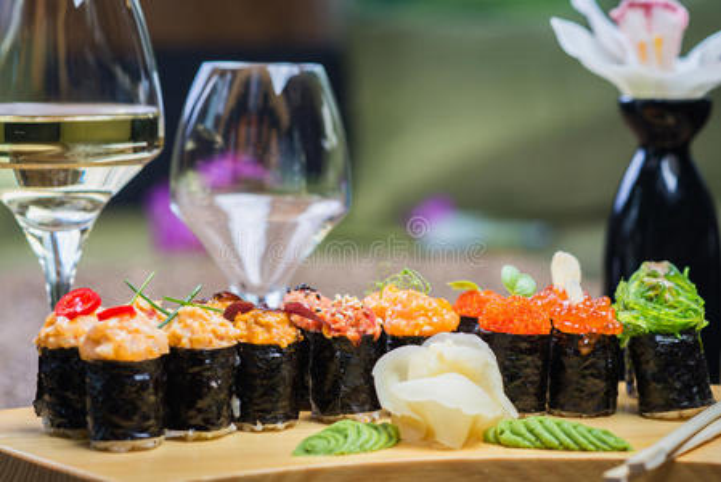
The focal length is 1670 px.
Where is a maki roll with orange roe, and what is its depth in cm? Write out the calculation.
Position in the image: (65, 363)
Opposite edges: (58, 436), (74, 290)
Span in the image = sqrt((74 - 58)^2 + (436 - 290)^2) = 147 px
Physical span ≈ 5.6 cm
Depth = focal length * physical span / span in the image = 1670 * 5.6 / 147 = 63.6 cm
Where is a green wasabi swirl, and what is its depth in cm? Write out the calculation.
Position in the image: (553, 436)
Opposite edges: (485, 431), (630, 445)
Span in the image = sqrt((630 - 485)^2 + (445 - 431)^2) = 146 px
Physical span ≈ 5.3 cm
Depth = focal length * physical span / span in the image = 1670 * 5.3 / 146 = 60.6 cm
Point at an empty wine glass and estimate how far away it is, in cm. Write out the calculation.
Position in the image: (260, 169)
Opposite edges: (260, 66), (260, 301)
Span in the image = 301 - 66 = 235 px
Physical span ≈ 10.5 cm
Depth = focal length * physical span / span in the image = 1670 * 10.5 / 235 = 74.6 cm
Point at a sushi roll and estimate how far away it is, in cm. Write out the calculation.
Position in the image: (665, 341)
Opposite edges: (651, 262), (680, 418)
Span in the image = sqrt((680 - 651)^2 + (418 - 262)^2) = 159 px
Physical span ≈ 6.3 cm
Depth = focal length * physical span / span in the image = 1670 * 6.3 / 159 = 66.2 cm
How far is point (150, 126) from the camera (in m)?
0.640
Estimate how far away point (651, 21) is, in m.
0.771
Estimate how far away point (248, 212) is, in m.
0.745
